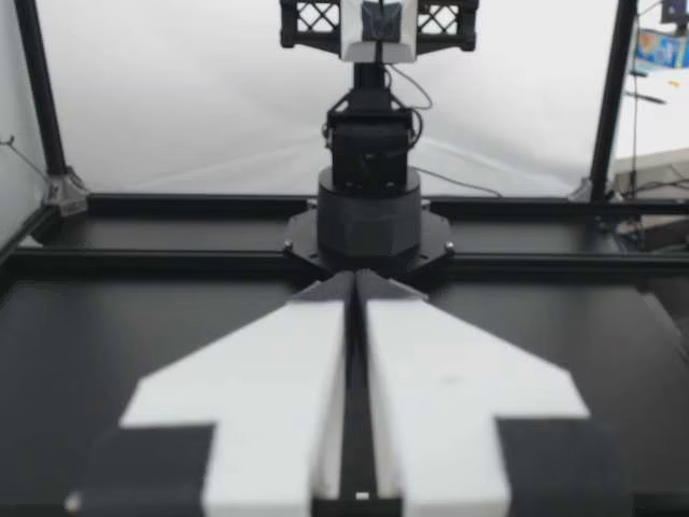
* **the spot at (109, 204) z-depth:** 90.3 centimeters.
* **distance from camera to the spot at (595, 333):** 66.4 centimeters.
* **range to the spot at (41, 169):** 88.2 centimeters.
